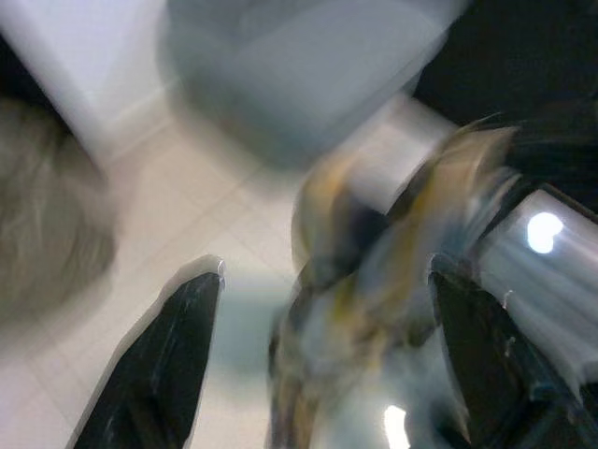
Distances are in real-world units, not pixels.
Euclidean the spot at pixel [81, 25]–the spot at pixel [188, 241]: 53.9 centimetres
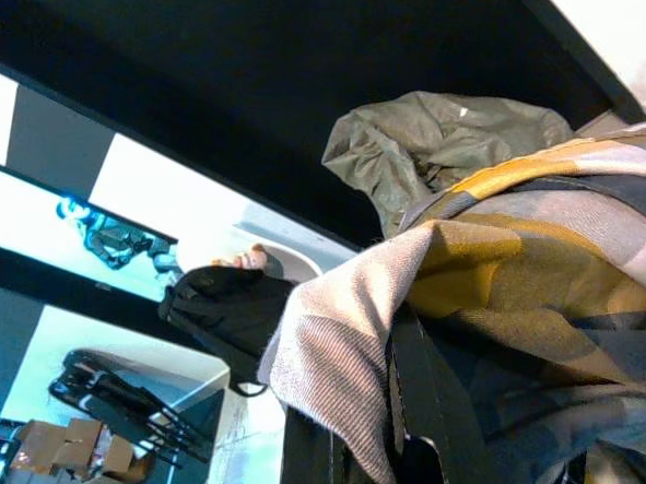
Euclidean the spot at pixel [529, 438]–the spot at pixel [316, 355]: 6.4 centimetres
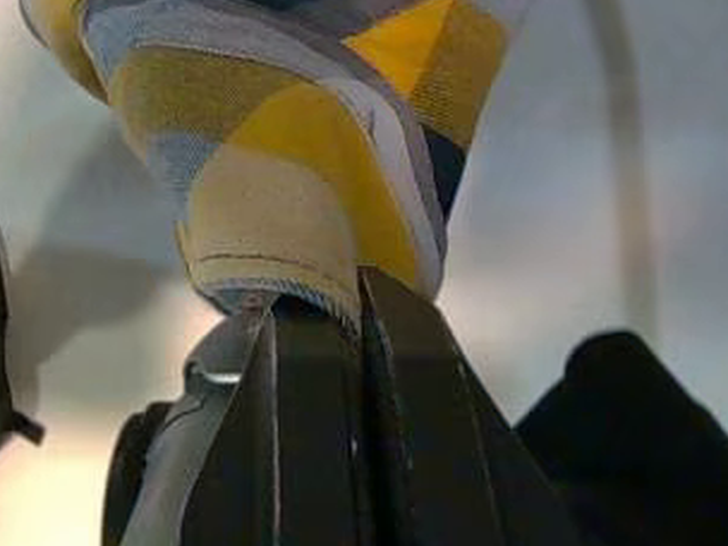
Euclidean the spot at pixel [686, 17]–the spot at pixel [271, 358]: 63.0 centimetres
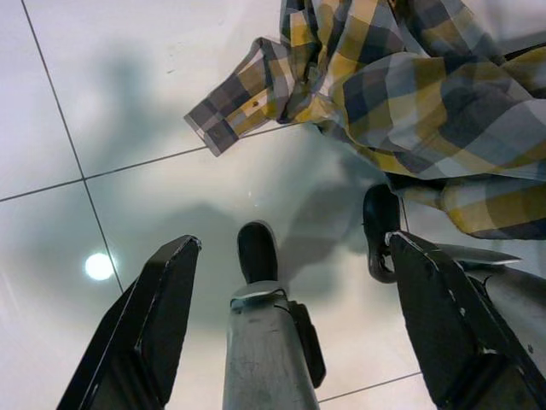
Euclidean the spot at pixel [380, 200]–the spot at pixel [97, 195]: 51.6 centimetres
